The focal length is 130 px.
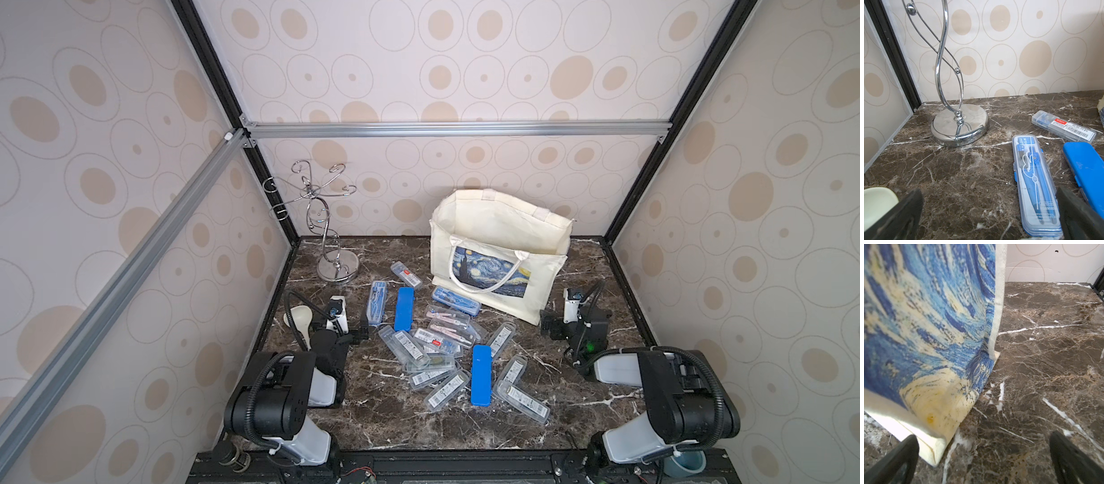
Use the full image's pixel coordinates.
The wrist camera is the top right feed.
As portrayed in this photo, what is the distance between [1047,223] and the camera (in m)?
0.158

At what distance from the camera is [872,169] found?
0.881 ft

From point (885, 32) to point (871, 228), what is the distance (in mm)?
477

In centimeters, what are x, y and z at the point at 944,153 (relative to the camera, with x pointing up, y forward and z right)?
(-6.4, 28.2, -8.0)

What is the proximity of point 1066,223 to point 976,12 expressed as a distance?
45.6 cm

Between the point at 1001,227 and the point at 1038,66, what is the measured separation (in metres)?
0.432

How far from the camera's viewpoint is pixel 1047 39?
1.317ft

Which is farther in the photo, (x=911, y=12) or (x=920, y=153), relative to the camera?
(x=920, y=153)

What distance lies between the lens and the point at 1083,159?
214 millimetres

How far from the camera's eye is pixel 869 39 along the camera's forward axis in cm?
36.5

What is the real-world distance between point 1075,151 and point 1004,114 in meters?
0.191

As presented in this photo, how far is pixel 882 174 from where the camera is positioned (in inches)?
10.11

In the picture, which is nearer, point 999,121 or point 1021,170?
point 1021,170

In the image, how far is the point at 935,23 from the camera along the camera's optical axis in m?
0.395

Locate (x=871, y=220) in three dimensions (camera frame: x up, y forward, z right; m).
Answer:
(-0.115, 0.170, -0.137)

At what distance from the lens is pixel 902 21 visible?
0.395 metres

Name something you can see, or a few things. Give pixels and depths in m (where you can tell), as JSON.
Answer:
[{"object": "solid blue case", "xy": [1099, 187], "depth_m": 0.179}, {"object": "chrome wire stand", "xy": [958, 125]}]

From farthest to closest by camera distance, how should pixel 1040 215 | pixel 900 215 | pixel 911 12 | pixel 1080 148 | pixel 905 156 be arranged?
pixel 905 156, pixel 1080 148, pixel 911 12, pixel 1040 215, pixel 900 215
